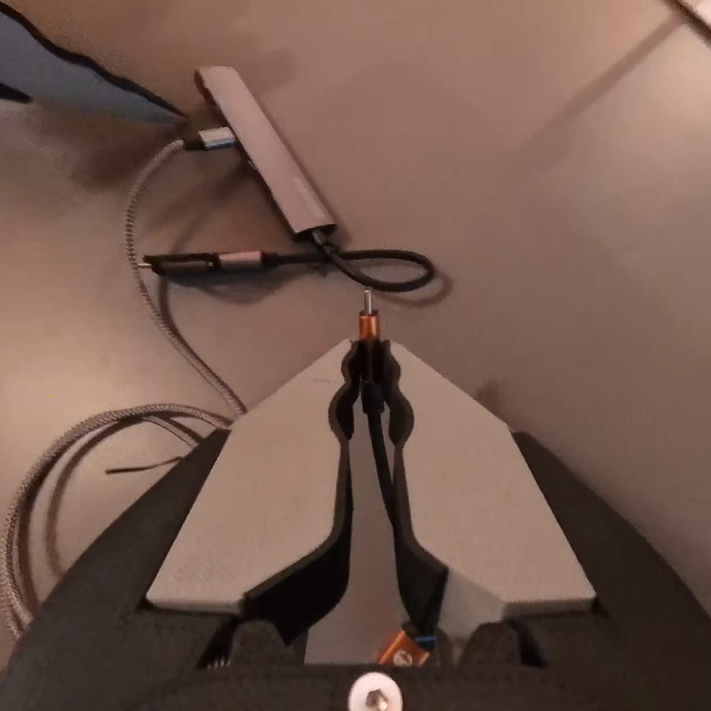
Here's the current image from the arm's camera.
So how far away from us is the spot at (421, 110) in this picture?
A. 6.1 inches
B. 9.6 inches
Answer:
B. 9.6 inches
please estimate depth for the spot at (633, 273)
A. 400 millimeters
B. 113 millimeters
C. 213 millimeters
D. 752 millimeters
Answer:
C. 213 millimeters
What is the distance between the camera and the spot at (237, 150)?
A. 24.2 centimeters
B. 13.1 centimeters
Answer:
A. 24.2 centimeters
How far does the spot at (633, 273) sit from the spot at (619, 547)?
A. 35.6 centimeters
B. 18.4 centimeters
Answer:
B. 18.4 centimeters
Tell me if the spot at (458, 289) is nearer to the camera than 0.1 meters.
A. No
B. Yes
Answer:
A. No
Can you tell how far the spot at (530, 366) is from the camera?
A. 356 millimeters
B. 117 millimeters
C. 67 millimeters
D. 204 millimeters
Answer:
D. 204 millimeters
